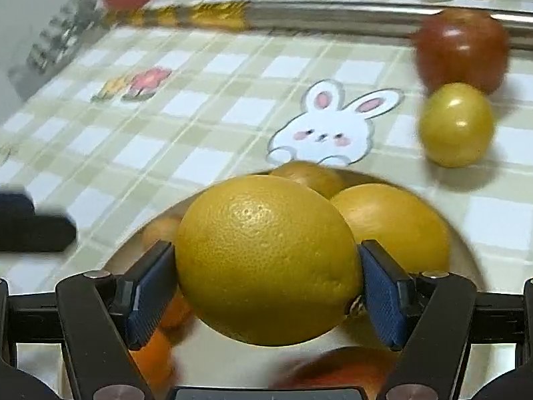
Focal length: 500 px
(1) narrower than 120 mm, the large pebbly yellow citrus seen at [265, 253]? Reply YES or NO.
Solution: YES
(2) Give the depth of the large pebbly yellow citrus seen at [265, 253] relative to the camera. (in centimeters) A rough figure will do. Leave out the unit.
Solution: 12
